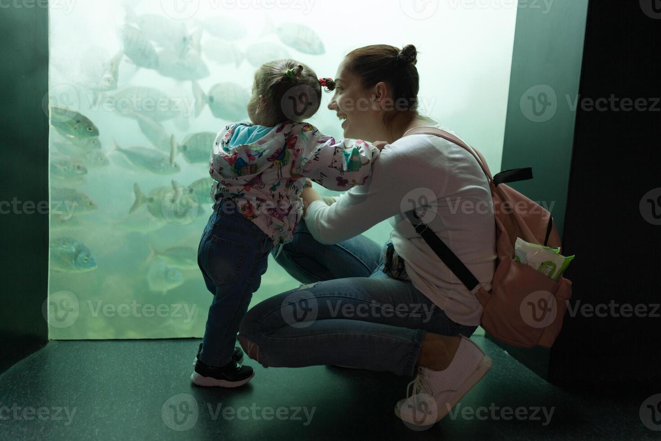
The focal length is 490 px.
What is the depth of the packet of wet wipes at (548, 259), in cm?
139.1
